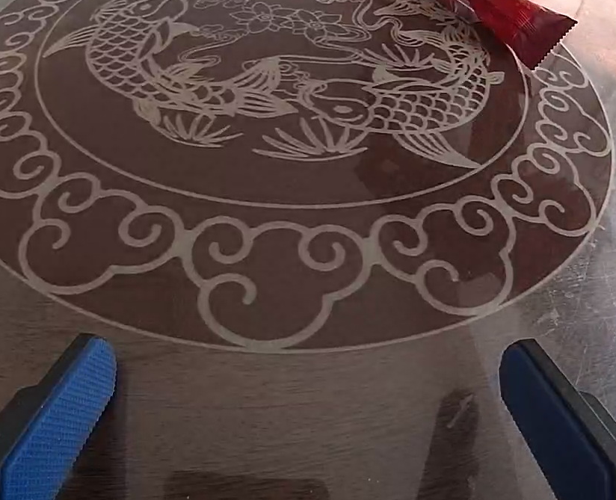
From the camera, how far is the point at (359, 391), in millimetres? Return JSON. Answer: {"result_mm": 122}
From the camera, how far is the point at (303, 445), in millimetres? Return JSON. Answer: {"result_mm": 112}
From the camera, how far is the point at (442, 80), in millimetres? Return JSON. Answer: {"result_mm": 206}
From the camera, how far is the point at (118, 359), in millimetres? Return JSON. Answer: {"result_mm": 118}
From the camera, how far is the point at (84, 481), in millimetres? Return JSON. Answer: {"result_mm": 98}
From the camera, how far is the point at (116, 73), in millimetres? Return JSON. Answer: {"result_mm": 182}
